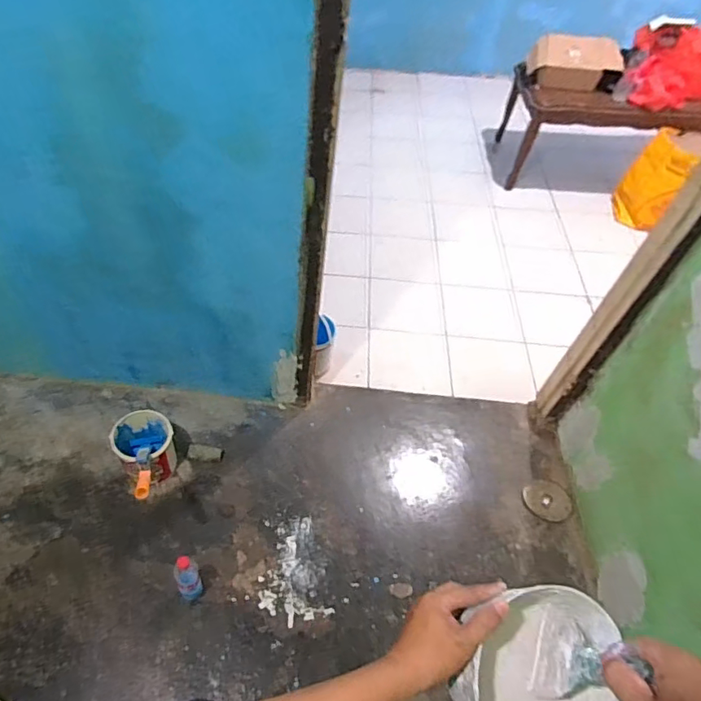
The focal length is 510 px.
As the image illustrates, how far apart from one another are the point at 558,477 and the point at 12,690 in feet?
5.697

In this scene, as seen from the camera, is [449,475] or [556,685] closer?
[556,685]

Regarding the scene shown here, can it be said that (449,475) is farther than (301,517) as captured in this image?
Yes

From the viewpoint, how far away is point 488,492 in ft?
5.685

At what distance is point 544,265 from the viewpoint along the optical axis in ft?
8.570

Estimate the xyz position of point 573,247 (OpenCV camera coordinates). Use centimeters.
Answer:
(101.6, -47.0, 268.6)

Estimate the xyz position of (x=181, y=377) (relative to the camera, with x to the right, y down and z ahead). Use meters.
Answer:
(-0.640, 0.102, 1.825)

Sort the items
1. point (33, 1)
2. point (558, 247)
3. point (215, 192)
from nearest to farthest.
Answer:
1. point (33, 1)
2. point (215, 192)
3. point (558, 247)

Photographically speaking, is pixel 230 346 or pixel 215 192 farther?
pixel 230 346

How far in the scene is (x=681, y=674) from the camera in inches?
15.71

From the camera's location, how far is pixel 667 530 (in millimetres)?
1316

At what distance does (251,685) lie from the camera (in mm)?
1235

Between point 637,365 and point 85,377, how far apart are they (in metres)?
1.770

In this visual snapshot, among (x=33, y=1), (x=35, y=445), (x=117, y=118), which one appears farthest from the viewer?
(x=35, y=445)

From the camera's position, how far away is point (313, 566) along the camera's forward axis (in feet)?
4.897

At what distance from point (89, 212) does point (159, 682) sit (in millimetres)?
1265

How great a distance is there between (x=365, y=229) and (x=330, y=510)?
143.6cm

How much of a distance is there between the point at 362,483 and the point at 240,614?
1.853 ft

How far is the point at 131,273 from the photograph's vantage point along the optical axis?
148.9 cm

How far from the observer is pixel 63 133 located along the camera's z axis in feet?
3.780

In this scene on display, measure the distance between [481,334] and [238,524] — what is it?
4.197ft

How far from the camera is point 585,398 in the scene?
67.98 inches

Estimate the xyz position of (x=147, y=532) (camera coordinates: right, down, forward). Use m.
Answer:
(-0.627, 0.561, 1.455)
